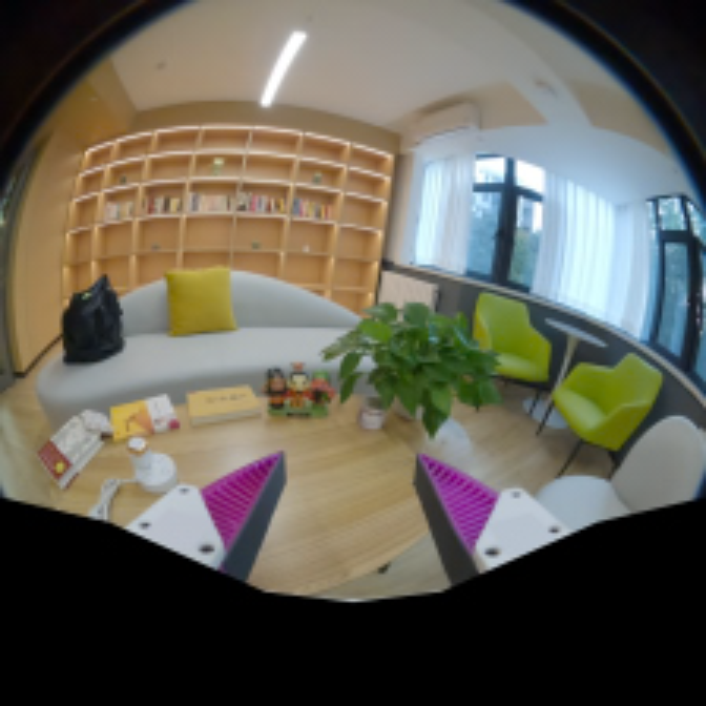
Where along the depth axis is the pale sofa at 222,348, counting from the camera? Round it.
Around 1.2 m
Checking: how far is the spot at pixel 471,272 from my camera right now? Round it.
Around 2.9 m
Is it the light wooden table at 332,474 or the flat tan box at 225,405 that's closer to the camera?
The light wooden table
Tell me: the leafy green potted plant at 411,357 or the yellow cushion at 200,300, which is nearer the camera?
The leafy green potted plant
Find out if the spot at pixel 313,178 is farther than 2 m from the camera
Answer yes or no.
Yes
I'm checking: the spot at pixel 370,256 further than 4.2 m from the camera? Answer yes or no.
No
Is the separation between the tall wooden bookshelf at 237,206 and the camera under 1.2 m? Answer yes or no.
No
